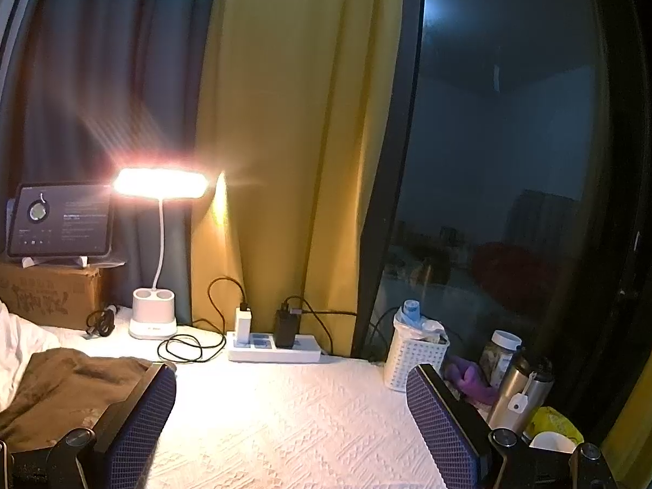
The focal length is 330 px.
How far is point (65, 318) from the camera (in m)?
0.576
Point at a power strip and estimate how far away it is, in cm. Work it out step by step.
Location: (259, 349)
Opposite edges: (227, 346), (321, 349)
Size in pixels = √((321 − 227)² + (349 − 346)²) = 94 px
True size ≈ 18.8 cm
Distance = focal length × true size / size in pixels = 330 × 18.8 / 94 = 66.0 cm
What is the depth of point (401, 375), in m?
0.586
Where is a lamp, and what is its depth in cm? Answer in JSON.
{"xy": [153, 319], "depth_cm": 67.1}
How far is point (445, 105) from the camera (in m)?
0.571
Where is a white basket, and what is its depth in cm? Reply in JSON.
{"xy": [413, 347], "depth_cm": 56.3}
